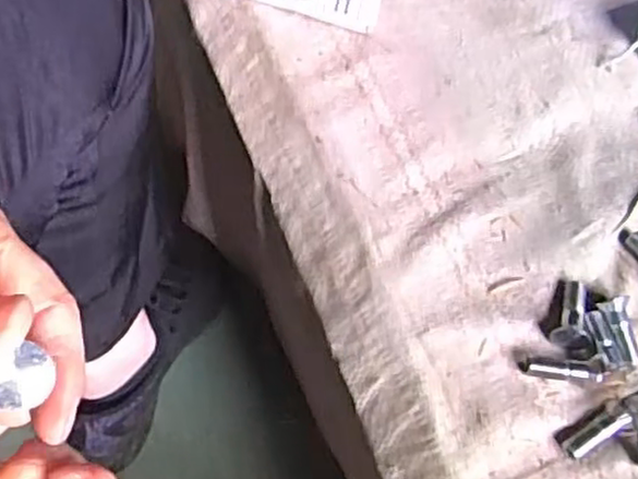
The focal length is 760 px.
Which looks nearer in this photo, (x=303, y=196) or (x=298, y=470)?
(x=303, y=196)

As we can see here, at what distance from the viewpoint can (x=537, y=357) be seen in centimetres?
38.8

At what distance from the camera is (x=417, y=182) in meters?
0.432

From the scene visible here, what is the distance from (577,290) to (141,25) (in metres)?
0.270

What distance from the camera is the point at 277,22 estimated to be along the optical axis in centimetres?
47.2

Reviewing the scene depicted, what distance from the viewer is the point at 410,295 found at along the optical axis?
0.394 m

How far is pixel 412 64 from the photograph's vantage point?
1.532 feet

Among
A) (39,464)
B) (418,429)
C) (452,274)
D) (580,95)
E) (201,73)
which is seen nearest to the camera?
(39,464)

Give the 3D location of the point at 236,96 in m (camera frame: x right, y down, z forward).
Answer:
(-0.050, -0.085, 0.457)

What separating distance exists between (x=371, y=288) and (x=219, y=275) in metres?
0.304

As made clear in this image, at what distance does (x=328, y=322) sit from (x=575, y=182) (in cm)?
16.8

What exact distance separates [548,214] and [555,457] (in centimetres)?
13.8

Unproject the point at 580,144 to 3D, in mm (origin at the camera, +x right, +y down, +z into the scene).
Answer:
(157, -57, 458)

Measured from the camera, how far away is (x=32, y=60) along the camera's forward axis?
353 mm

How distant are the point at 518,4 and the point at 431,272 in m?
0.206

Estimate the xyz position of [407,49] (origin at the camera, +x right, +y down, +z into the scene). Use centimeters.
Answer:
(5.5, -11.7, 47.2)

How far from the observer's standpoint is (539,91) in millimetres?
470

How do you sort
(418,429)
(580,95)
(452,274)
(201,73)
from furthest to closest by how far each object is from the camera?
(201,73), (580,95), (452,274), (418,429)

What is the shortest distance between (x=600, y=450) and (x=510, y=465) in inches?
1.87

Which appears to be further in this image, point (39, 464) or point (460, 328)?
point (460, 328)

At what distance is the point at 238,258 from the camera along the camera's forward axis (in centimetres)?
66.3

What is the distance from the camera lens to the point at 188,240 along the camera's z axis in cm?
67.4

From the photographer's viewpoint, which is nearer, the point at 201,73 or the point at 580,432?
the point at 580,432
